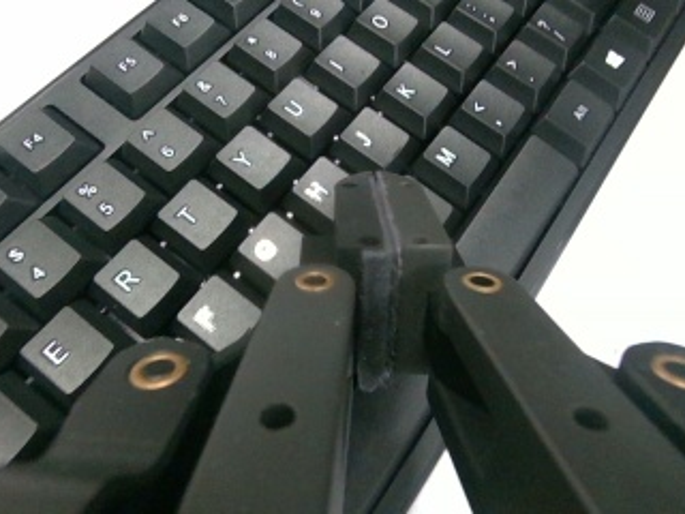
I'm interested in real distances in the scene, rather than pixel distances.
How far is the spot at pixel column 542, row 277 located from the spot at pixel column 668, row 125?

approx. 84 millimetres

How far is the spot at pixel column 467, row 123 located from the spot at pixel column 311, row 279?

approx. 69 millimetres

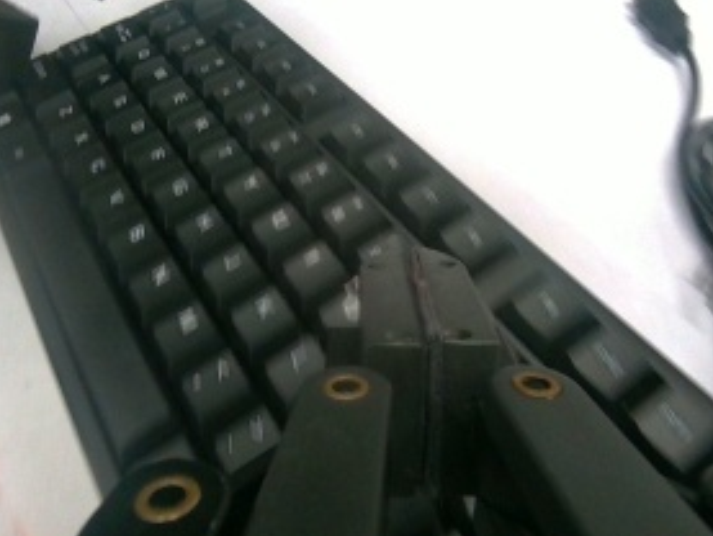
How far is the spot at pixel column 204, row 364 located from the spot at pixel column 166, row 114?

approx. 104 millimetres

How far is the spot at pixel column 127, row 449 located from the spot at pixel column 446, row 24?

approx. 220 millimetres

